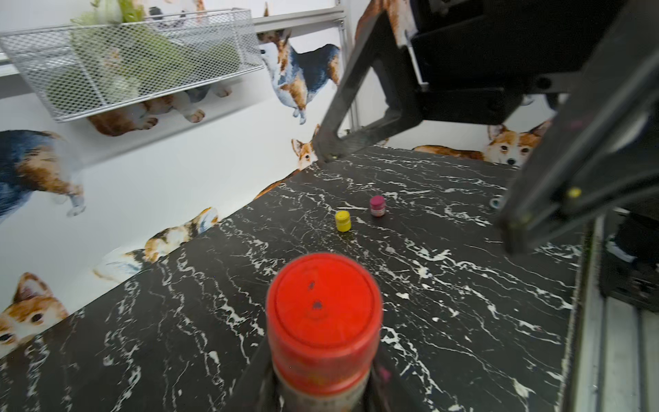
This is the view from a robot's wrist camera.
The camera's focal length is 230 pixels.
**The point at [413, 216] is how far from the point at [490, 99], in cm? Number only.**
43.0

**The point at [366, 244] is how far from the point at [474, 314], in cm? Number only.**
20.6

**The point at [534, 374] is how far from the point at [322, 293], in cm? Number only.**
36.3

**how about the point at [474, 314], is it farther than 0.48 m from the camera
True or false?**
false

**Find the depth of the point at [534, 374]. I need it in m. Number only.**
0.269

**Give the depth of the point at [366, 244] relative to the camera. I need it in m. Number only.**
0.478

